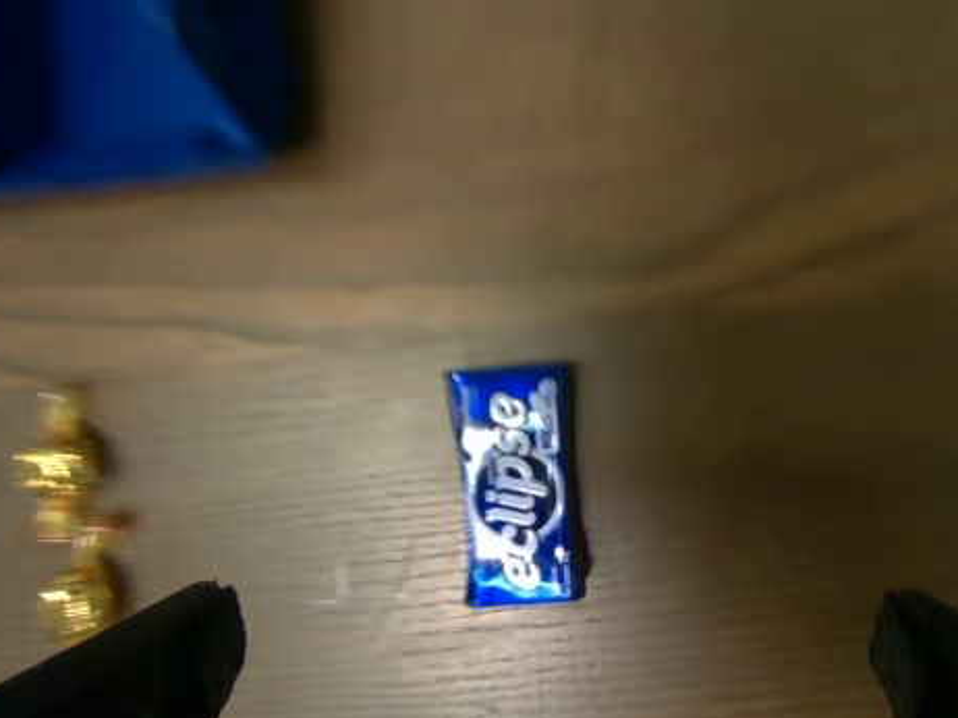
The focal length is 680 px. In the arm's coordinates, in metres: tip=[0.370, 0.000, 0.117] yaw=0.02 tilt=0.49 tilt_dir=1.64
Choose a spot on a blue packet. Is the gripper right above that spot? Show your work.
Blue packet: pixel (517, 488)
Spot straight below the gripper: (580, 465)
Error right in the image ~ -0.019 m
Error up in the image ~ -0.005 m
Image right, in the arm's axes = (cos(yaw), sin(yaw)) = (cos(0.02), sin(0.02)) = (1.000, 0.020)
Image up, in the arm's axes = (-sin(yaw), cos(yaw)) = (-0.020, 1.000)
Move = error right * image right + error up * image up = -0.019 * (1.000, 0.020) + (-0.005) * (-0.020, 1.000) = (-0.019, -0.005) m
Target = tip + move = (0.370, 0.000) + (-0.019, -0.005) = (0.351, -0.005) m
Distance to move = sqrt((-0.019)**2 + (-0.005)**2) = 0.01965 m
Lined up (within 0.02 m)? 0.01965 < 0.02, so yes
